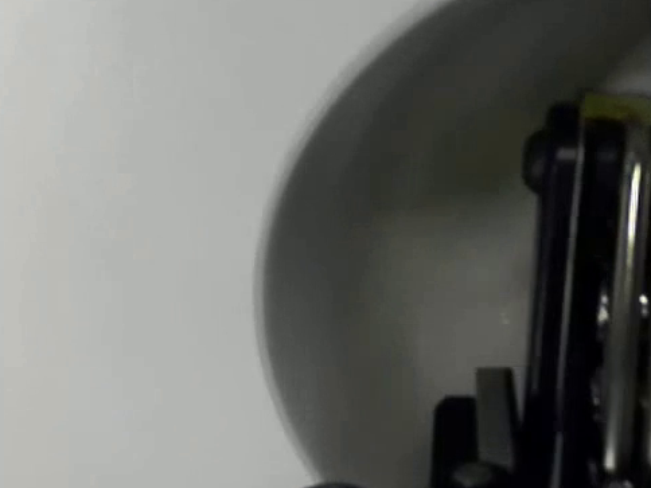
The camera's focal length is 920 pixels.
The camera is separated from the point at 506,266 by 228 mm.
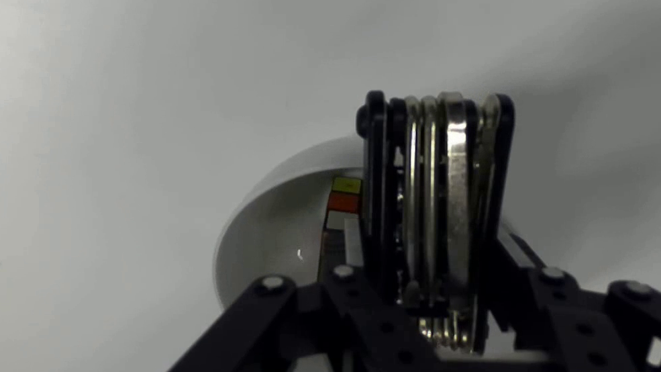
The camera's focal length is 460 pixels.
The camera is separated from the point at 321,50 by 244 mm.
